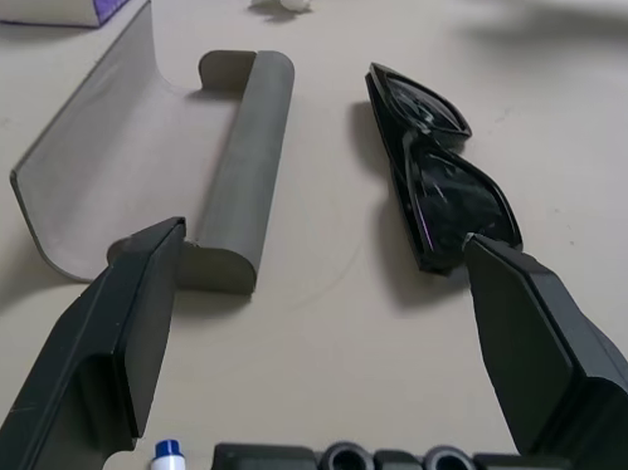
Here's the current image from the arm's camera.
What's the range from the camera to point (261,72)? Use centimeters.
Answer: 26.7 cm
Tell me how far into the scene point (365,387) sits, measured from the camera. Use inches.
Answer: 6.8 in
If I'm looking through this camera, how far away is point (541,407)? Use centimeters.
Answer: 9.1 cm
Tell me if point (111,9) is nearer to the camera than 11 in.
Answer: no
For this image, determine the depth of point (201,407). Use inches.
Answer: 6.6 in
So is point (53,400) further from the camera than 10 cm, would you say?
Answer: no
